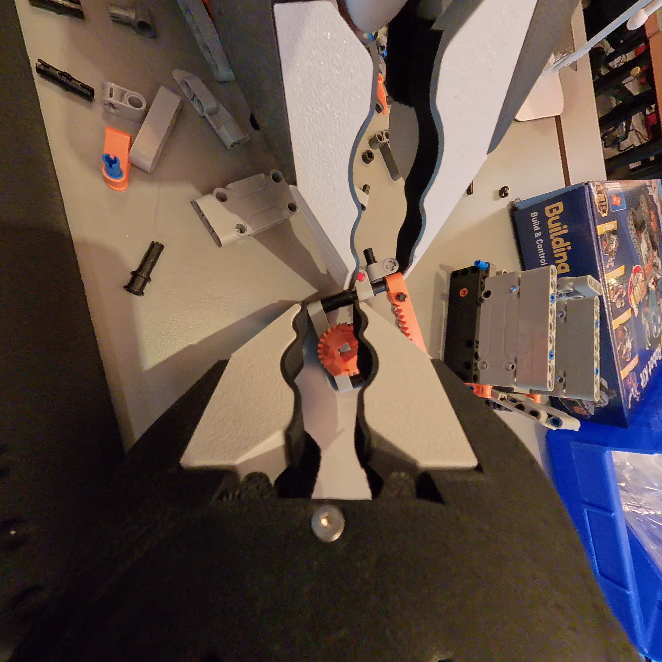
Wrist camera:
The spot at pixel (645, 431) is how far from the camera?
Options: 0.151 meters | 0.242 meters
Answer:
0.242 meters
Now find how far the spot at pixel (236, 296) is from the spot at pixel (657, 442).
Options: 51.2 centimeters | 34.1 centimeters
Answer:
34.1 centimeters
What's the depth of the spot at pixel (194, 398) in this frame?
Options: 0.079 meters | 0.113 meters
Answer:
0.079 meters
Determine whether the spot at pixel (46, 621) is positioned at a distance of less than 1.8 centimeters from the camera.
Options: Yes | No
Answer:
No
